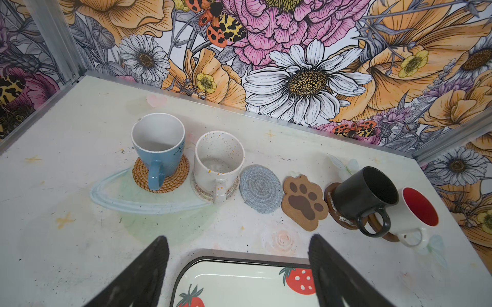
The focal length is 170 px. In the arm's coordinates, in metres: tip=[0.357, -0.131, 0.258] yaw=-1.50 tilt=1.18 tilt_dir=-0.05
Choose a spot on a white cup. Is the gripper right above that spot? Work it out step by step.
White cup: pixel (414, 216)
Going straight down, the gripper lands at: (197, 284)
Gap right in the picture ≈ 0.414 m
Gap up in the picture ≈ 0.100 m
Picture right, in the arm's axes = (cos(yaw), sin(yaw)) = (cos(-1.50), sin(-1.50)) = (0.071, -0.997)
Picture up, in the arm's axes = (-sin(yaw), cos(yaw)) = (0.997, 0.071)
Move = gap right · picture right + gap up · picture up = 0.414 · (0.071, -0.997) + 0.100 · (0.997, 0.071) = (0.129, -0.406) m
Goal = tip + move = (0.357, -0.131) + (0.129, -0.406) = (0.486, -0.537) m
Distance to move = √(0.129² + (-0.406)²) = 0.426 m
Lined up (within 0.02 m)? 0.426 ≥ 0.02, so no
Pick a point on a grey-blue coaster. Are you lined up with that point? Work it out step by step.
Grey-blue coaster: pixel (260, 187)
Going straight down, the gripper lands at: (197, 284)
Gap right in the picture ≈ 0.117 m
Gap up in the picture ≈ 0.170 m
Picture right, in the arm's axes = (cos(yaw), sin(yaw)) = (cos(-1.50), sin(-1.50)) = (0.071, -0.997)
Picture up, in the arm's axes = (-sin(yaw), cos(yaw)) = (0.997, 0.071)
Move = gap right · picture right + gap up · picture up = 0.117 · (0.071, -0.997) + 0.170 · (0.997, 0.071) = (0.178, -0.105) m
Goal = tip + move = (0.357, -0.131) + (0.178, -0.105) = (0.535, -0.236) m
Distance to move = √(0.178² + (-0.105)²) = 0.207 m
Lined up (within 0.02 m)? 0.207 ≥ 0.02, so no
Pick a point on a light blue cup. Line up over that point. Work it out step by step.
Light blue cup: pixel (157, 130)
Going straight down, the gripper lands at: (197, 284)
Gap right in the picture ≈ -0.111 m
Gap up in the picture ≈ 0.214 m
Picture right, in the arm's axes = (cos(yaw), sin(yaw)) = (cos(-1.50), sin(-1.50)) = (0.071, -0.997)
Picture up, in the arm's axes = (-sin(yaw), cos(yaw)) = (0.997, 0.071)
Move = gap right · picture right + gap up · picture up = -0.111 · (0.071, -0.997) + 0.214 · (0.997, 0.071) = (0.205, 0.126) m
Goal = tip + move = (0.357, -0.131) + (0.205, 0.126) = (0.562, -0.005) m
Distance to move = √(0.205² + 0.126²) = 0.241 m
Lined up before the move (within 0.02 m)? 0.241 ≥ 0.02, so no
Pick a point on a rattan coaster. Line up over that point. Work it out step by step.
Rattan coaster: pixel (175, 180)
Going straight down, the gripper lands at: (197, 284)
Gap right in the picture ≈ -0.070 m
Gap up in the picture ≈ 0.161 m
Picture right, in the arm's axes = (cos(yaw), sin(yaw)) = (cos(-1.50), sin(-1.50)) = (0.071, -0.997)
Picture up, in the arm's axes = (-sin(yaw), cos(yaw)) = (0.997, 0.071)
Move = gap right · picture right + gap up · picture up = -0.070 · (0.071, -0.997) + 0.161 · (0.997, 0.071) = (0.156, 0.081) m
Goal = tip + move = (0.357, -0.131) + (0.156, 0.081) = (0.513, -0.050) m
Distance to move = √(0.156² + 0.081²) = 0.176 m
Lined up before the move (within 0.02 m)? 0.176 ≥ 0.02, so no
